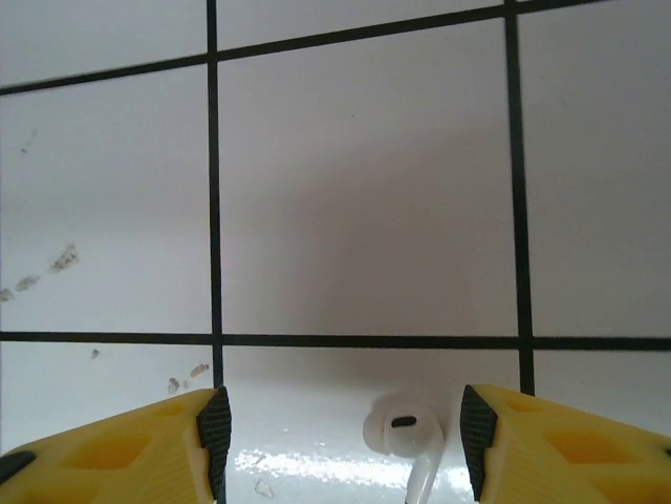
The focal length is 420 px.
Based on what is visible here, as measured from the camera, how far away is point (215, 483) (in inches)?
3.36

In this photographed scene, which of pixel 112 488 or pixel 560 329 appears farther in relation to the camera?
pixel 560 329

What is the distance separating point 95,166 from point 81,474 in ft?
0.428

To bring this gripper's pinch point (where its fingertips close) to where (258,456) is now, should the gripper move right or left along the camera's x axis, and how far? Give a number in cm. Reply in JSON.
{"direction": "left", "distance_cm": 2.8}

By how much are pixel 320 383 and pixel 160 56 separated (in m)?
0.131

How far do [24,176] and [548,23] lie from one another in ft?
0.645

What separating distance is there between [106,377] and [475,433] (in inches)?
5.28

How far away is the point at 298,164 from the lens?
0.454 ft

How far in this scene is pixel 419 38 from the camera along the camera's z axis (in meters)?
0.130

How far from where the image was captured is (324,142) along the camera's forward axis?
13.6 cm

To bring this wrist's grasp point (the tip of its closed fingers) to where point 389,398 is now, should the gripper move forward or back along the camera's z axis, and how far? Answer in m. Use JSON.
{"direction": "forward", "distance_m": 0.037}

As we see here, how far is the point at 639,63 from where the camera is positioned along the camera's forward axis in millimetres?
116

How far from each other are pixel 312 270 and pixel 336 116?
51 millimetres

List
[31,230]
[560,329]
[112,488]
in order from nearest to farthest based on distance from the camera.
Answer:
[112,488] → [560,329] → [31,230]

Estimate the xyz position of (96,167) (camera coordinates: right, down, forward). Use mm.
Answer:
(-91, -34, 157)

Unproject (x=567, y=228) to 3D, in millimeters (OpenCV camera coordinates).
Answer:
(67, -8, 119)

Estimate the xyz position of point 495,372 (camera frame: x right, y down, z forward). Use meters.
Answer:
(0.048, 0.034, 0.123)

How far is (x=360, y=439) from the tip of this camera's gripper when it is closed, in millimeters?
45

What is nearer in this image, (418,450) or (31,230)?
(418,450)

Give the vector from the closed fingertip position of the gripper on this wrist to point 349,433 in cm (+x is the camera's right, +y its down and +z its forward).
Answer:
(0.3, 2.2, 3.9)

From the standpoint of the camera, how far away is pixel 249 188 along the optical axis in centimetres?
14.2

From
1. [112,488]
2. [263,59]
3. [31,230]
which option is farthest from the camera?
[31,230]

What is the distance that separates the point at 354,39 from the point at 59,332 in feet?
0.504

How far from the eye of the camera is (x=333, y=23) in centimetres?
13.7

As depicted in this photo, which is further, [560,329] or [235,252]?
[235,252]

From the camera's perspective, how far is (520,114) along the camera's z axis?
0.403ft

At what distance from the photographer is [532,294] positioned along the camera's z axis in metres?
0.121
